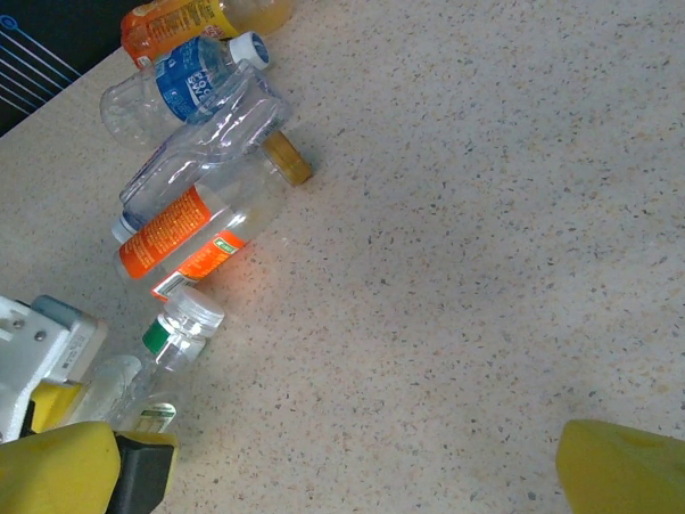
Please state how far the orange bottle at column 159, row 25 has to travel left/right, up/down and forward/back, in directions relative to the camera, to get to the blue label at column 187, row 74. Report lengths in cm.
4.0 right, 6.7 down, 4.5 back
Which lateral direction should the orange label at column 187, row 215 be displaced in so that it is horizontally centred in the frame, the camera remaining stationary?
right
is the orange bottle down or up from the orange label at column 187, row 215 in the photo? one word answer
up
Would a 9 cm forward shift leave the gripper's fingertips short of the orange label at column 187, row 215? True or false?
True
